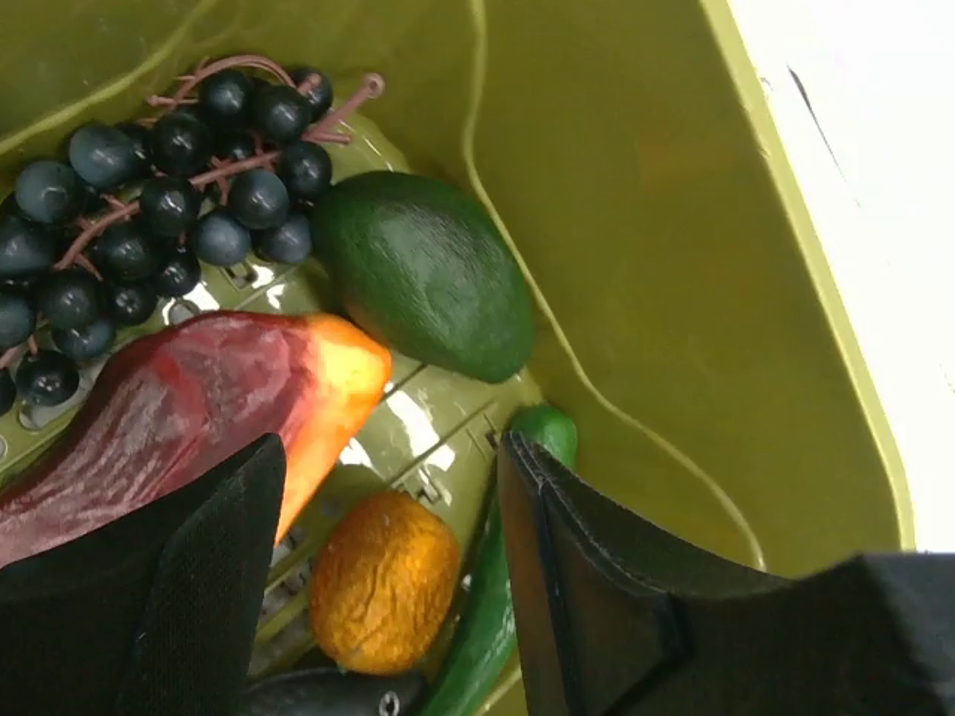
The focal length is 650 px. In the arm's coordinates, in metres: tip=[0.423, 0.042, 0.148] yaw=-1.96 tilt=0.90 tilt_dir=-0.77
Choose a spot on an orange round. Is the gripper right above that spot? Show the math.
Orange round: pixel (387, 563)
Spot straight below the gripper: (296, 406)
Gap right in the image ≈ 0.029 m
Gap up in the image ≈ -0.056 m
Image right, in the arm's axes = (cos(yaw), sin(yaw)) = (cos(-1.96), sin(-1.96)) = (-0.379, -0.925)
Image up, in the arm's axes = (-sin(yaw), cos(yaw)) = (0.925, -0.379)
Move = gap right * image right + gap up * image up = 0.029 * (-0.379, -0.925) + (-0.056) * (0.925, -0.379) = (-0.063, -0.006) m
Target = tip + move = (0.423, 0.042) + (-0.063, -0.006) = (0.360, 0.036) m
Distance to move = sqrt((-0.063)^2 + (-0.006)^2) = 0.063 m
Lined up (within 0.02 m)? 0.063 >= 0.02, so no
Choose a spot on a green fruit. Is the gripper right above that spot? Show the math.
Green fruit: pixel (418, 260)
Spot straight below the gripper: (296, 406)
Gap right in the image ≈ 0.030 m
Gap up in the image ≈ 0.049 m
Image right, in the arm's axes = (cos(yaw), sin(yaw)) = (cos(-1.96), sin(-1.96)) = (-0.379, -0.925)
Image up, in the arm's axes = (-sin(yaw), cos(yaw)) = (0.925, -0.379)
Move = gap right * image right + gap up * image up = 0.030 * (-0.379, -0.925) + 0.049 * (0.925, -0.379) = (0.034, -0.046) m
Target = tip + move = (0.423, 0.042) + (0.034, -0.046) = (0.457, -0.004) m
Distance to move = sqrt(0.034^2 + (-0.046)^2) = 0.057 m
Lined up (within 0.02 m)? 0.057 >= 0.02, so no
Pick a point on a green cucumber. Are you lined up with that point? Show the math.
Green cucumber: pixel (484, 640)
Spot straight below the gripper: (296, 406)
Gap right in the image ≈ 0.075 m
Gap up in the image ≈ -0.098 m
Image right, in the arm's axes = (cos(yaw), sin(yaw)) = (cos(-1.96), sin(-1.96)) = (-0.379, -0.925)
Image up, in the arm's axes = (-sin(yaw), cos(yaw)) = (0.925, -0.379)
Move = gap right * image right + gap up * image up = 0.075 * (-0.379, -0.925) + (-0.098) * (0.925, -0.379) = (-0.119, -0.032) m
Target = tip + move = (0.423, 0.042) + (-0.119, -0.032) = (0.304, 0.010) m
Distance to move = sqrt((-0.119)^2 + (-0.032)^2) = 0.123 m
Lined up (within 0.02 m)? 0.123 >= 0.02, so no
